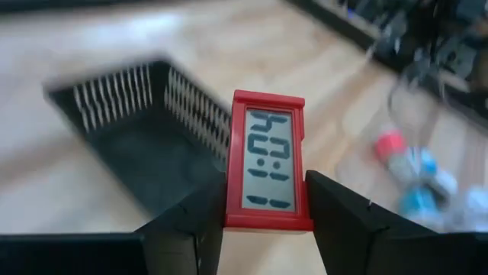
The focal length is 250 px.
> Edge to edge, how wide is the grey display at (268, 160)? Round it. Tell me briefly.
Close to 2 cm.
